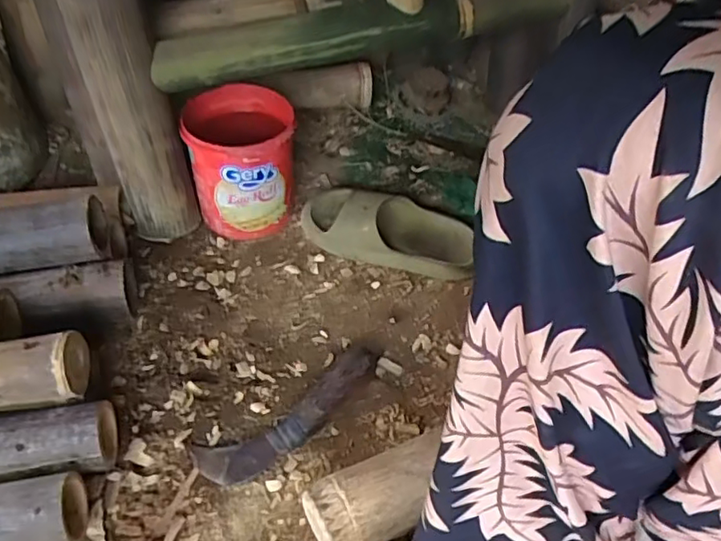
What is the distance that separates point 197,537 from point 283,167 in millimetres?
436

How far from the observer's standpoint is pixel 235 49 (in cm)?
69.4

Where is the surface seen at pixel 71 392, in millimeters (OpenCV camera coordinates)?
(-273, 115, 565)

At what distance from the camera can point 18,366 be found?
0.541 meters

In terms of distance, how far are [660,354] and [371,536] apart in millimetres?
372

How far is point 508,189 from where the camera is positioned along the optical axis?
0.237 metres

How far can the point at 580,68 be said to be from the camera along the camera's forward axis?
0.216 meters

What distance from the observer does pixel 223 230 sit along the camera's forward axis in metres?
0.810

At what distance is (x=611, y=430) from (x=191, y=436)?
0.477 m

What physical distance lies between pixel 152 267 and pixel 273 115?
0.258 m

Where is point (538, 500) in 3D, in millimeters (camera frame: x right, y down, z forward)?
(108, 139, 363)

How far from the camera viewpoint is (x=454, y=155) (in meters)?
0.954

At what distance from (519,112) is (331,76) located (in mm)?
738

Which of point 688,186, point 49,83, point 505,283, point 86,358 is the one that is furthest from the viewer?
point 49,83

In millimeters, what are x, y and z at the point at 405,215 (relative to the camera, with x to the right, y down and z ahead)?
(61, -74, 804)

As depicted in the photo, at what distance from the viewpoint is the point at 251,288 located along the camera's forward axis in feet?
2.533

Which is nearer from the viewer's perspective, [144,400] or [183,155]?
[144,400]

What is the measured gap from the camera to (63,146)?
92.9 cm

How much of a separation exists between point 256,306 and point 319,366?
0.120 m

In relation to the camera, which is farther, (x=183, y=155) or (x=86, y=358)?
(x=183, y=155)

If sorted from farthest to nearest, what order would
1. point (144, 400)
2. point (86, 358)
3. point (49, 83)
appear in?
point (49, 83), point (144, 400), point (86, 358)

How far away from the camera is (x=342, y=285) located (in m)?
0.781

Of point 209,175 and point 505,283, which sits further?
point 209,175
